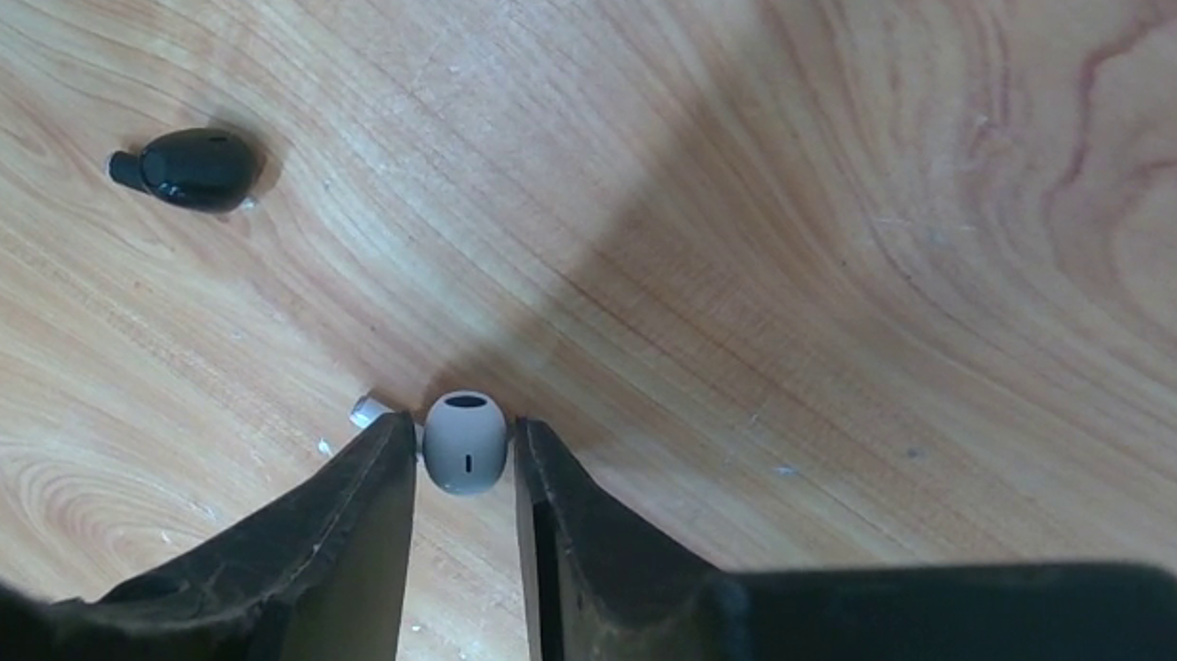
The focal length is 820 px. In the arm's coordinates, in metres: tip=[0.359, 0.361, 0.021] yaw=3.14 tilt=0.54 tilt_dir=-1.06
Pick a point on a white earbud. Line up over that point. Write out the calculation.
White earbud: at (465, 440)
Where the gripper would land: (469, 432)
Offset right in the image ≈ 0.000 m
Offset up in the image ≈ 0.000 m
Image right, in the arm's axes = (cos(yaw), sin(yaw)) = (cos(3.14), sin(3.14)) = (-1.000, 0.002)
Image up, in the arm's axes = (-sin(yaw), cos(yaw)) = (-0.002, -1.000)
Move = offset right · image right + offset up · image up = 0.000 · (-1.000, 0.002) + 0.000 · (-0.002, -1.000) = (0.000, 0.000) m
New position = tip + move = (0.359, 0.361) + (0.000, 0.000) = (0.359, 0.361) m
Length of the move = √(0.000² + 0.000²) = 0.000 m
Already lined up (within 0.02 m)? 0.000 < 0.02, so yes
